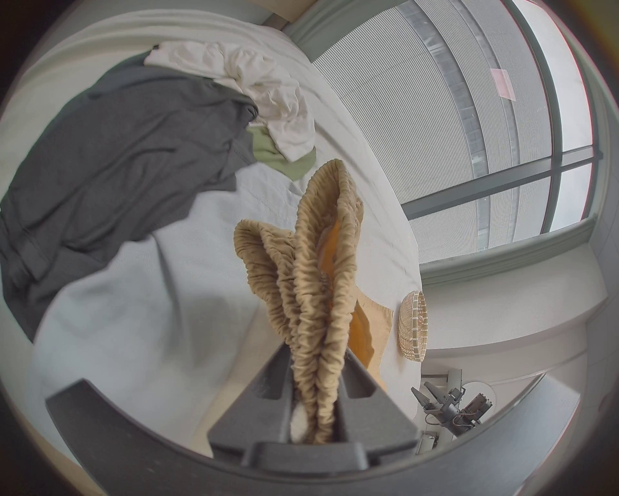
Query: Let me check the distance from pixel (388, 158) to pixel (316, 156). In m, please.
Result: 1.02 meters
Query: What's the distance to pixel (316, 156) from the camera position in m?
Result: 0.36 meters
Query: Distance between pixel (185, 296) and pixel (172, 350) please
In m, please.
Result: 0.05 meters
